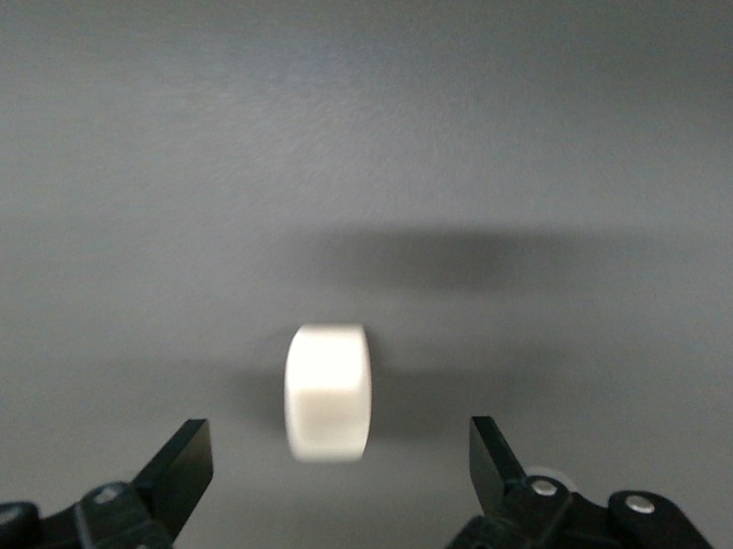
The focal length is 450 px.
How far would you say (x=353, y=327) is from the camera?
21.7 cm

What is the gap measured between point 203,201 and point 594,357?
8.08 inches

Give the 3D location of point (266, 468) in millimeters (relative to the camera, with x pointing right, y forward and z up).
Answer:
(-55, 235, -101)

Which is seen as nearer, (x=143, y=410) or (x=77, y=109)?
(x=77, y=109)

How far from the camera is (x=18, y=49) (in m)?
0.196

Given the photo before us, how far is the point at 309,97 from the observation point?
19.8 centimetres

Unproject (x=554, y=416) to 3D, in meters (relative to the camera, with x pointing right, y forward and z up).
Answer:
(0.095, 0.227, -0.071)

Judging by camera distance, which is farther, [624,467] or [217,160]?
[624,467]

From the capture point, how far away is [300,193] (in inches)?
8.13

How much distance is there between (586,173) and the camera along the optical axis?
202 mm

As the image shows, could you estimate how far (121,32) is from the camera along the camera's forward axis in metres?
0.194

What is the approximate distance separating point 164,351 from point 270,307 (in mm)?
60

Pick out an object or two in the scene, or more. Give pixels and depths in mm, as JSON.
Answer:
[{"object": "bun", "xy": [328, 390], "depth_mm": 192}]

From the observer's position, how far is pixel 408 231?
20.9 cm

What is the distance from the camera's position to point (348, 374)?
7.67 inches

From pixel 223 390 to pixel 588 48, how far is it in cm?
23.5

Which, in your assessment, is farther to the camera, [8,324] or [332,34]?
[8,324]

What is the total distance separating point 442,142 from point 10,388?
0.251 m
